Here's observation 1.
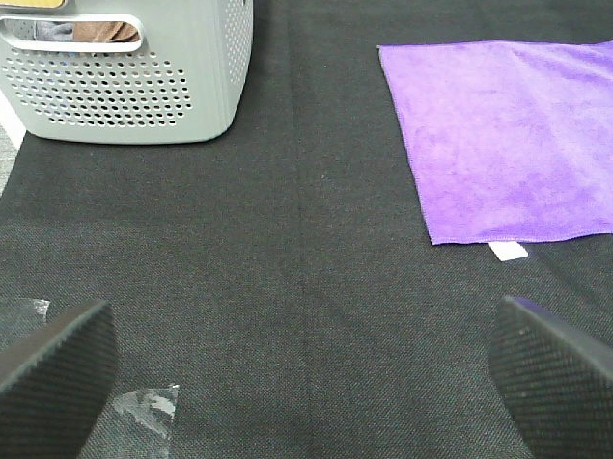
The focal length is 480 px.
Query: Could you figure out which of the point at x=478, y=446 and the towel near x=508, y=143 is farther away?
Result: towel near x=508, y=143
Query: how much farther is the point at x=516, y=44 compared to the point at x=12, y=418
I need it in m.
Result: 0.465
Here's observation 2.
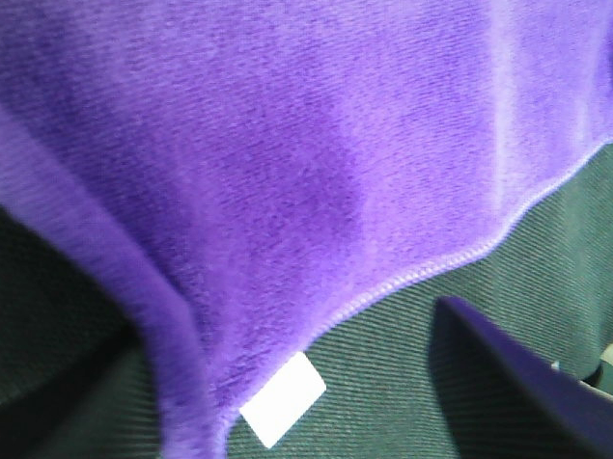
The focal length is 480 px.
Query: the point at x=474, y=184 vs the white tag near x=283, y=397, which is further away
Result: point at x=474, y=184
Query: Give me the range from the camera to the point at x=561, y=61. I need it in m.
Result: 0.177
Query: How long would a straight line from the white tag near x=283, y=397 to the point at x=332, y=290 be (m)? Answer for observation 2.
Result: 0.035
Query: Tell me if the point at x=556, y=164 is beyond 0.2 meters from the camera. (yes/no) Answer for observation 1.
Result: Yes
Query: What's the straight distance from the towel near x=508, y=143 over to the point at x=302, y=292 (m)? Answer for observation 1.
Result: 0.251
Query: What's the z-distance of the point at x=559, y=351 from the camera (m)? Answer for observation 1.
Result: 0.095
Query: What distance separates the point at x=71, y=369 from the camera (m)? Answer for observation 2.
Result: 0.085
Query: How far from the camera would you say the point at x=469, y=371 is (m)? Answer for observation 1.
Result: 0.313
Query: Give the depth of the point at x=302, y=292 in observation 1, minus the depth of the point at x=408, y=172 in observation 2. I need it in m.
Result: 0.198
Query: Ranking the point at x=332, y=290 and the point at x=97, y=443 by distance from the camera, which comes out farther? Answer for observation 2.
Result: point at x=332, y=290
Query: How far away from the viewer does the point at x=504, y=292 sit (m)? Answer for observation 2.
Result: 0.205
